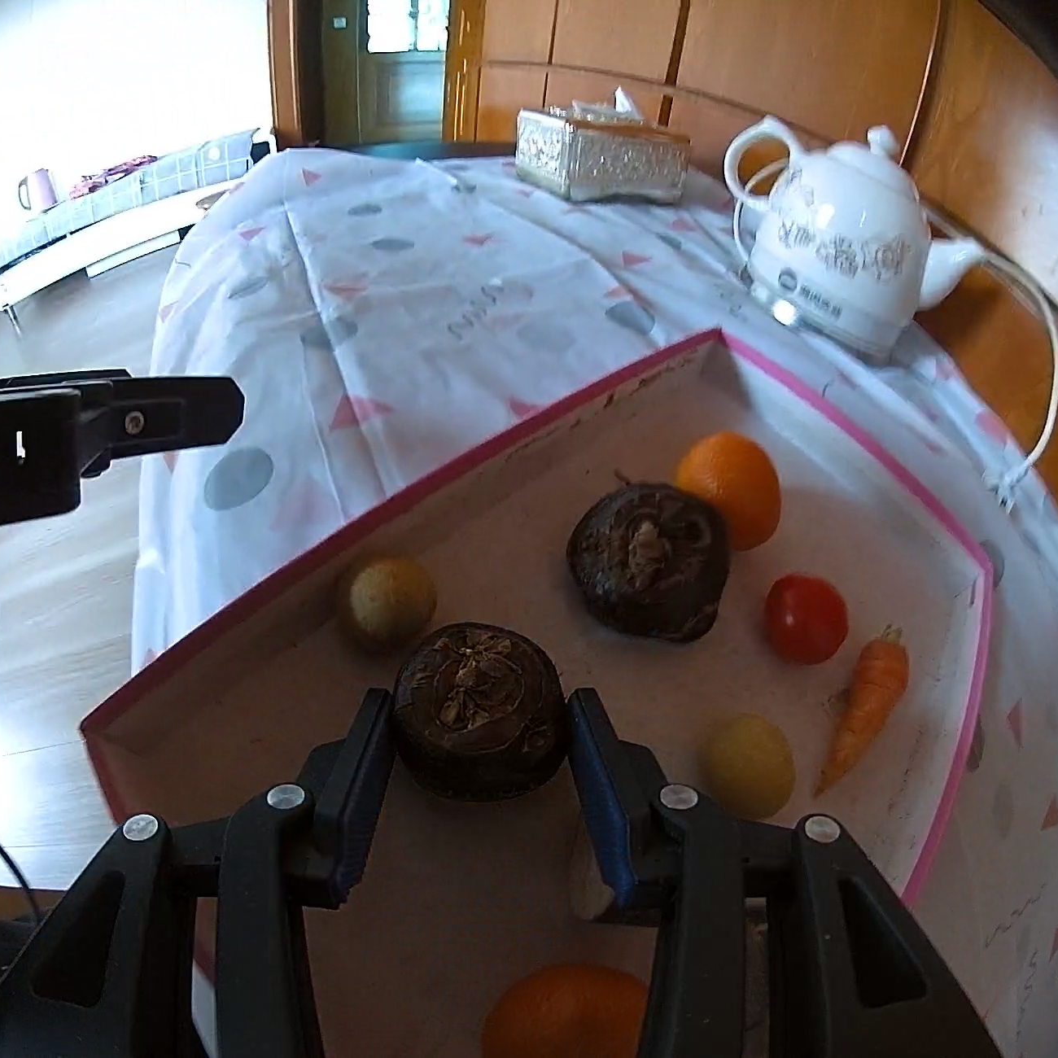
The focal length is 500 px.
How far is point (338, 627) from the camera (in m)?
0.14
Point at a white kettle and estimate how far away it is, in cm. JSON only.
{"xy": [840, 245], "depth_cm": 22.0}
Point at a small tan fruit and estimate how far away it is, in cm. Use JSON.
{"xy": [392, 601], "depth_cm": 12.1}
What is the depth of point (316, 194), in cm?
38.0
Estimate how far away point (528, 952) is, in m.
0.10
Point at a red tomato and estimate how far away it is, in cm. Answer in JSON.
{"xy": [806, 618], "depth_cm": 12.7}
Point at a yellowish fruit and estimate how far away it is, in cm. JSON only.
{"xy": [749, 766], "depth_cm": 10.5}
